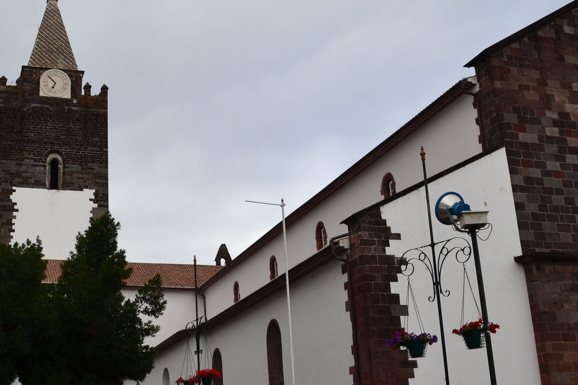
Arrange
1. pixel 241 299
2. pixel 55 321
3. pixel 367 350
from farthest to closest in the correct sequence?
pixel 241 299
pixel 55 321
pixel 367 350

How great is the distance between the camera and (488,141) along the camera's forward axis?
18958 mm

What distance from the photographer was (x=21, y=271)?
20443mm

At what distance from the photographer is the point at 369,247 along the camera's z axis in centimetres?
1707

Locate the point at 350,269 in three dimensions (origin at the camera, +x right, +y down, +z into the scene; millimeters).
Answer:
(1309, 1673, 17263)

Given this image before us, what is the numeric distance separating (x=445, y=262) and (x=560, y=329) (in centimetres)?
269

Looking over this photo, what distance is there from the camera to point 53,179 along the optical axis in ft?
144

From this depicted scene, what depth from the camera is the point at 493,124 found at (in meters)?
18.8

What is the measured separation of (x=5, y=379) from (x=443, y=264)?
10876 millimetres

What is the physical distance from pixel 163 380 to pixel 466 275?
17.9 meters

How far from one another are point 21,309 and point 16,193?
24.7 m

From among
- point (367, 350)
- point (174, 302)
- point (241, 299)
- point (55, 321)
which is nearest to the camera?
point (367, 350)

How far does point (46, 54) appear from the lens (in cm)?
4666

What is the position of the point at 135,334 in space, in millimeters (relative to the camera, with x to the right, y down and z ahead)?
(-4221, 3888, 21328)

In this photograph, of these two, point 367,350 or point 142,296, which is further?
point 142,296

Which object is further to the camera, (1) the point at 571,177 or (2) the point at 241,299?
(2) the point at 241,299

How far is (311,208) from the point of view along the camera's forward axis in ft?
91.9

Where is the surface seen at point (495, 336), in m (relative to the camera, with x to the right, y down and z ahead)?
(4.27, 3.01, 16.89)

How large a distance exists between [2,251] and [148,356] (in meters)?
4.95

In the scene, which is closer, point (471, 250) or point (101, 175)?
point (471, 250)

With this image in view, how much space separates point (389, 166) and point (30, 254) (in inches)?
410

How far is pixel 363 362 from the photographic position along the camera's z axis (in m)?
16.4

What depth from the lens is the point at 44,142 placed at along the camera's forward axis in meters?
44.1
